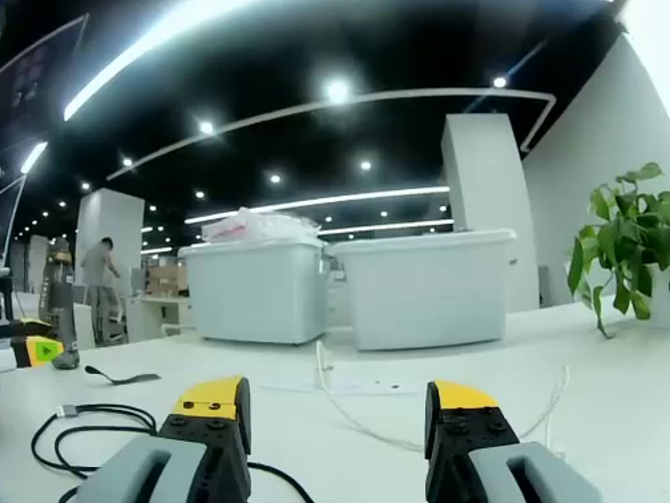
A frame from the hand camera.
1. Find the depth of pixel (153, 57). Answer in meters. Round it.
~1.83 m
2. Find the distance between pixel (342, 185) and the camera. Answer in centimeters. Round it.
~499 cm
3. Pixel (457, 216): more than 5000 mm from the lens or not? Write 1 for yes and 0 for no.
0
